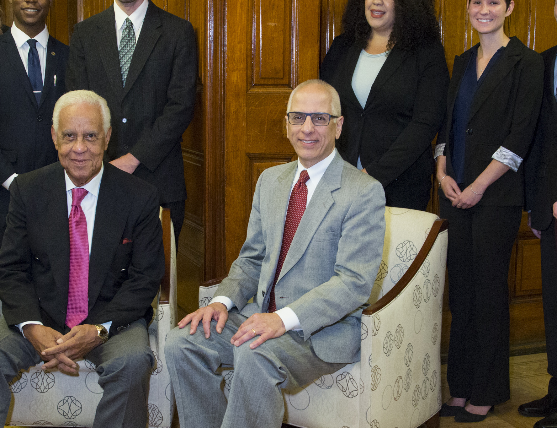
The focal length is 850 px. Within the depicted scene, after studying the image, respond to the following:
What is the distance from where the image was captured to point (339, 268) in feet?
8.70

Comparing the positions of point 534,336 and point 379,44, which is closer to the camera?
point 379,44

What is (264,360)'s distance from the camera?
2517mm

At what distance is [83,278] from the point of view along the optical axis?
2.78 metres

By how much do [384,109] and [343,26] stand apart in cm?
47

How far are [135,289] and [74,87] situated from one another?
1115 mm

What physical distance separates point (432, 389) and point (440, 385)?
17cm

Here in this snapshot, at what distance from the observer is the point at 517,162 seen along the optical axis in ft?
10.6

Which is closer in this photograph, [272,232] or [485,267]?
[272,232]

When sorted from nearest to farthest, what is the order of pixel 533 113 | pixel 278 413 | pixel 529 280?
pixel 278 413 → pixel 533 113 → pixel 529 280

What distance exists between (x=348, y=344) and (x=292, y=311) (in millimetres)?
246

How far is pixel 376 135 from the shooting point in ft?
11.2

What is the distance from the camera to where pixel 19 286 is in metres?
2.74

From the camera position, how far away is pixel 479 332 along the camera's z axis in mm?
3354

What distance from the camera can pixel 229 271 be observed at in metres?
3.37

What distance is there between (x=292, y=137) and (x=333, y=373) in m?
0.78

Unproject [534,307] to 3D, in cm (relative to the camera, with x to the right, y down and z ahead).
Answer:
(135, 49, 442)

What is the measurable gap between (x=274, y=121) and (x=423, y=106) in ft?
2.33

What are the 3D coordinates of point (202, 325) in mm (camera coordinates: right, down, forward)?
(-245, 361, 2731)

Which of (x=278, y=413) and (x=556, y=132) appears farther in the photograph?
(x=556, y=132)

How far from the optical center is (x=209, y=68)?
147 inches

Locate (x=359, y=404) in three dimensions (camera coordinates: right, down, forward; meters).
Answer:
(0.26, 0.62, 2.73)

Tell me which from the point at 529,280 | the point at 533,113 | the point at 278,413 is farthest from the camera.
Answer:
the point at 529,280
